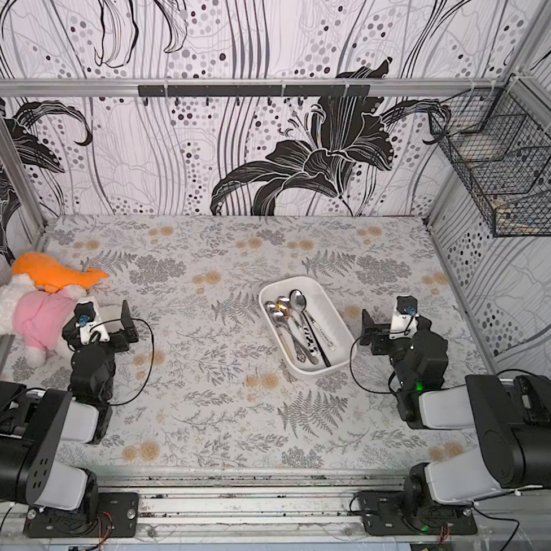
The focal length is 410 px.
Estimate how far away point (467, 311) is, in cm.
108.9
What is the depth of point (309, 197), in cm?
122.5
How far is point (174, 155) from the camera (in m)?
1.11
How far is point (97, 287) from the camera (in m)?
1.09
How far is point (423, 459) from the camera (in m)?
0.81
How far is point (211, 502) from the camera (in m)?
0.77
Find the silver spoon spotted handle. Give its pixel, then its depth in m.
(308, 339), 0.958 m
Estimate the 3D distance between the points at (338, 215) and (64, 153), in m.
0.81
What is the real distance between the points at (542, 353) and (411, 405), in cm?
37.8
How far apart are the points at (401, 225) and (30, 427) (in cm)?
111.6
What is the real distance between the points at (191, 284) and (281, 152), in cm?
42.8
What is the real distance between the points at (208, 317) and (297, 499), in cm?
43.2
